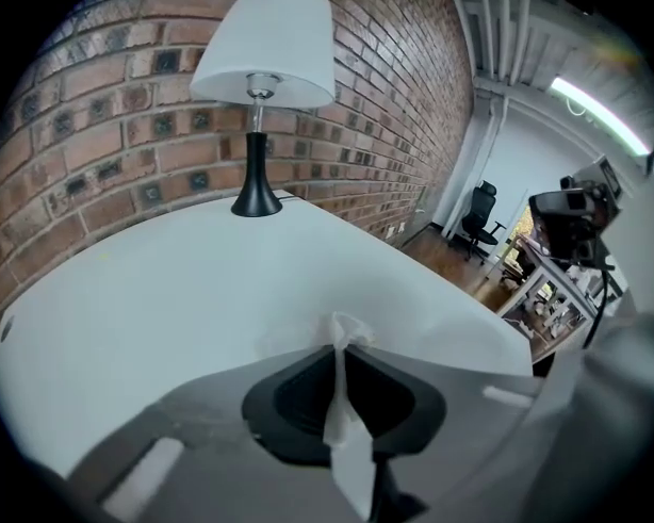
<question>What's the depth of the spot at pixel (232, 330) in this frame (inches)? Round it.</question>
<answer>4 inches</answer>
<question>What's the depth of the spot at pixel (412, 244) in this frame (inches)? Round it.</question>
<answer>75 inches</answer>
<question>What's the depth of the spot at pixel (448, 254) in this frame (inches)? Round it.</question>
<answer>75 inches</answer>
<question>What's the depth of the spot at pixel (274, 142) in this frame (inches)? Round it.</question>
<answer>13 inches</answer>
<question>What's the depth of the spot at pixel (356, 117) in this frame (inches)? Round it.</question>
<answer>17 inches</answer>
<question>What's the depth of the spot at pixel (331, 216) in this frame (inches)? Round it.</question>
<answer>12 inches</answer>
